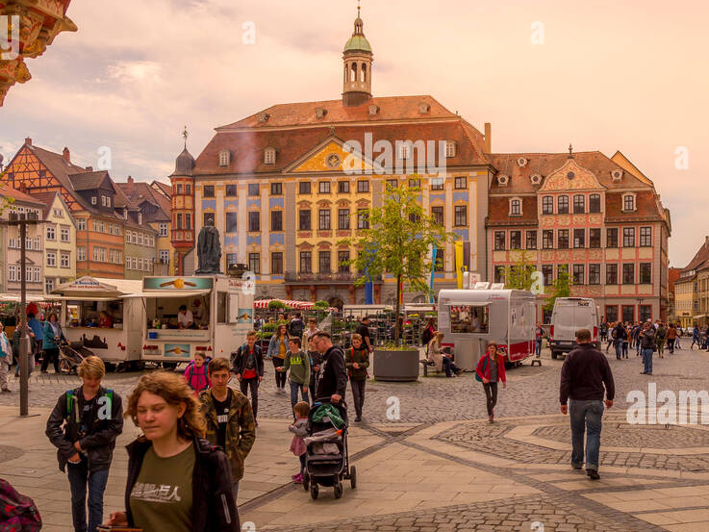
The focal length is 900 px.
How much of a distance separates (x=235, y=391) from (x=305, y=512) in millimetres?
2407

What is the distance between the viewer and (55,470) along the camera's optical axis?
1160 centimetres

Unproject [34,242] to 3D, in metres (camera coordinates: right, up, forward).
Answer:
(-25.56, 1.92, 73.44)

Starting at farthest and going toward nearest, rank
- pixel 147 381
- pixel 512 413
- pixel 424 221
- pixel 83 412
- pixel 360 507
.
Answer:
pixel 424 221 > pixel 512 413 > pixel 360 507 > pixel 83 412 > pixel 147 381

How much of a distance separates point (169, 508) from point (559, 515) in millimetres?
5735

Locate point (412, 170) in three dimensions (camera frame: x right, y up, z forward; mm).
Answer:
(5091, 8377, 78774)

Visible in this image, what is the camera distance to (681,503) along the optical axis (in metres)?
9.48

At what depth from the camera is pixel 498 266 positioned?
78333mm

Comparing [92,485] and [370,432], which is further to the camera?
[370,432]

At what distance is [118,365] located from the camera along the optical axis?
28104 millimetres

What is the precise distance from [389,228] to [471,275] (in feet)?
12.6

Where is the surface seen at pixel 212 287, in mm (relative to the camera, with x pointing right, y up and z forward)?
(-4007, -578, 25821)

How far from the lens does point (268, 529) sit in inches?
341

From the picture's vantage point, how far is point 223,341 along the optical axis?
26.6 m

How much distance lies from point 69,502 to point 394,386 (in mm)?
15498

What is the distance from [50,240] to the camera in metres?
77.1

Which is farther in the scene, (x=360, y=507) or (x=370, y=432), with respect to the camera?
(x=370, y=432)

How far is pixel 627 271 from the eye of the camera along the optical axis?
76005 mm

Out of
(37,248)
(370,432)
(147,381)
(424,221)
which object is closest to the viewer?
(147,381)

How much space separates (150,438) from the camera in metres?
4.25

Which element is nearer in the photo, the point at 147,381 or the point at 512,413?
the point at 147,381

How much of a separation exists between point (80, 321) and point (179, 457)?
2514 cm

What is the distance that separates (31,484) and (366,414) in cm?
826
